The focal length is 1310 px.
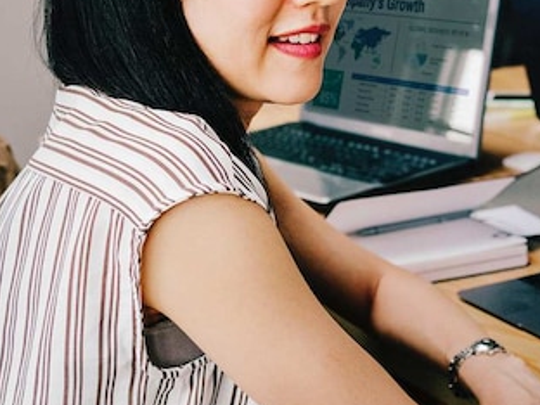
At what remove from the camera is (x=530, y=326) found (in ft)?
4.68

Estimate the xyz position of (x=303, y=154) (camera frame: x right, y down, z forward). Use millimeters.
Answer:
(57, -81, 2223)

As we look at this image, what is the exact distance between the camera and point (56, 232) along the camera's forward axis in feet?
3.60

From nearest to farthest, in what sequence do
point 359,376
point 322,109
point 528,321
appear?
point 359,376, point 528,321, point 322,109

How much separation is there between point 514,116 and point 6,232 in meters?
1.45

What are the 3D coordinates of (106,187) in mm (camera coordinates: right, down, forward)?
(-134, -12, 1077)

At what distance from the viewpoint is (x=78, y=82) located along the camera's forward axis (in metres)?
1.19

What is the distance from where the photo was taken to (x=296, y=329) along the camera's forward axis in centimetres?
102

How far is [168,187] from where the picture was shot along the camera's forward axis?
1.05m

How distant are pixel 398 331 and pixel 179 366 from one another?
15.8 inches

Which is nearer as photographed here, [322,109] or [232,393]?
[232,393]

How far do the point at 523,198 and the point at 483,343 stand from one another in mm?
519

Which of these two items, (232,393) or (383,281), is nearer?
(232,393)

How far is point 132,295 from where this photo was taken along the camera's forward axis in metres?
1.05

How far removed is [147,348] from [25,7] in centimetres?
255

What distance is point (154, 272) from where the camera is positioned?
3.45 ft

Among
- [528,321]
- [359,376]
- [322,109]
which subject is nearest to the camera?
[359,376]

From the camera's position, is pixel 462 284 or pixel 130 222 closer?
pixel 130 222

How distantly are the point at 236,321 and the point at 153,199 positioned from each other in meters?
0.12

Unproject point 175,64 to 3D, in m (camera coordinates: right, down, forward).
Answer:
(-0.08, -0.12, 1.14)

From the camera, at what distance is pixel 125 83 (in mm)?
1146

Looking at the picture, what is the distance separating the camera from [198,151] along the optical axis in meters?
1.08

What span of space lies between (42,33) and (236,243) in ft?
1.15
